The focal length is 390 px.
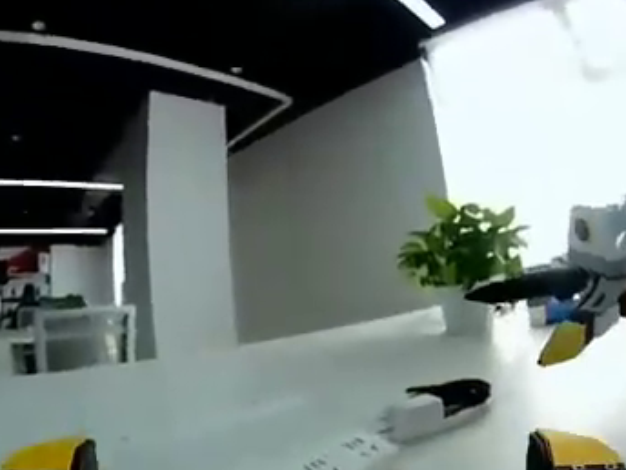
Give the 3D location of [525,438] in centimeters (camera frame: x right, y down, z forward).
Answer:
(19.4, 17.8, 27.4)

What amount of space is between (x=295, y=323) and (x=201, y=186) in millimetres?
1620

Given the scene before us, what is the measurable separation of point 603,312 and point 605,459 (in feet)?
0.898

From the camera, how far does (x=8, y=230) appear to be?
436.2 centimetres

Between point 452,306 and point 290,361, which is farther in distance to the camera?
point 452,306

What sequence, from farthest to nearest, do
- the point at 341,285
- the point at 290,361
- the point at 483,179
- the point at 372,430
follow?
1. the point at 341,285
2. the point at 483,179
3. the point at 290,361
4. the point at 372,430

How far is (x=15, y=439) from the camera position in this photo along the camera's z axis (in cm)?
30.4

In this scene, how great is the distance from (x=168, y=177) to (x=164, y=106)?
72.8 centimetres

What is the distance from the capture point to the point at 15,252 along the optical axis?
4.239 meters

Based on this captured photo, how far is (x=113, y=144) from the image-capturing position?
4.056 meters

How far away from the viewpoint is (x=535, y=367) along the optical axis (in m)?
0.493

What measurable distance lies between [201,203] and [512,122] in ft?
9.180

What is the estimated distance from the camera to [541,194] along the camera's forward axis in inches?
80.81

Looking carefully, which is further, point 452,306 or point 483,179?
point 483,179

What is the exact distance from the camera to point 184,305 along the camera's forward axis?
11.122 ft

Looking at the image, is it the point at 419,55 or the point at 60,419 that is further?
the point at 419,55

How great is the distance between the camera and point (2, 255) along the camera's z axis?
4.099 metres

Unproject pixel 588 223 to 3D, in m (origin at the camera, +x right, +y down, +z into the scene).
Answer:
(0.264, -0.017, 0.301)

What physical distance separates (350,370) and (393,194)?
2378 millimetres

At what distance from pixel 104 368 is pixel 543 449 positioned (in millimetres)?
936

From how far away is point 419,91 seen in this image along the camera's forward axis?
272.6 cm

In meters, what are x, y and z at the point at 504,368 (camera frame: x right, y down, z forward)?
(0.302, 0.203, 0.523)

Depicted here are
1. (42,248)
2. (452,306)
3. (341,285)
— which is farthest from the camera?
(42,248)
